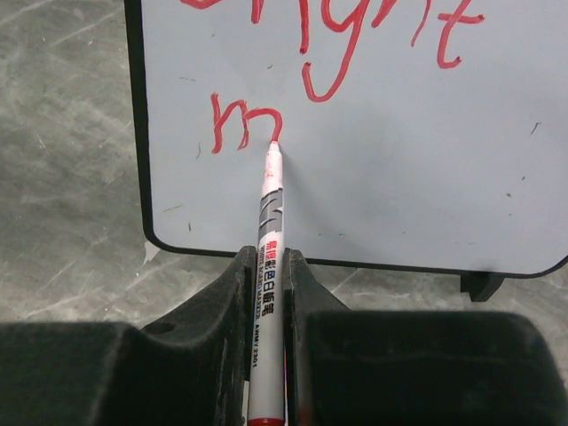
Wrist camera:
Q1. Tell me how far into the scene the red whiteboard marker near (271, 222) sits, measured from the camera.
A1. 6.1 inches.

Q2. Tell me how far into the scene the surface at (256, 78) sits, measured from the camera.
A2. 6.6 inches.

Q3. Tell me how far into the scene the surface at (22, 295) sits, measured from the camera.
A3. 9.7 inches.

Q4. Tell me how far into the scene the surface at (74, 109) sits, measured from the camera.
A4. 10.5 inches.

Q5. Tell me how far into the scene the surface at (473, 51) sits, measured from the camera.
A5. 6.4 inches.

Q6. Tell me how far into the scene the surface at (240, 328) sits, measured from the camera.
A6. 4.2 inches.

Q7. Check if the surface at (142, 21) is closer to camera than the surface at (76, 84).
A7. Yes.

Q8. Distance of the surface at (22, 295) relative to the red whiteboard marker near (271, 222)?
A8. 7.6 inches.

